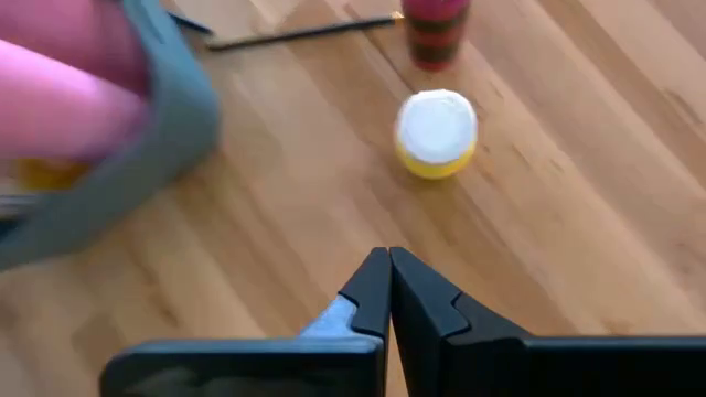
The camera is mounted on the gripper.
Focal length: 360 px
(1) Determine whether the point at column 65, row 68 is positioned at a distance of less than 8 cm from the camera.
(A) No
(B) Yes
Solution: A
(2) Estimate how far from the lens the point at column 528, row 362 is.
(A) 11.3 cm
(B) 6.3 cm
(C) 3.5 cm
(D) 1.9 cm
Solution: C
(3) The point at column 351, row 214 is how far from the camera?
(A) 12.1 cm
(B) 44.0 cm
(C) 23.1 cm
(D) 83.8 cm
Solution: C
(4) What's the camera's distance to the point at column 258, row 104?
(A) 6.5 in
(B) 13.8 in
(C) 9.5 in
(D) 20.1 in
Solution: C
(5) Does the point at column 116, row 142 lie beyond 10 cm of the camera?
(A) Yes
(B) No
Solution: A
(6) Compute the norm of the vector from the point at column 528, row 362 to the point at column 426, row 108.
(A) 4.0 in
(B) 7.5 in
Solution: A
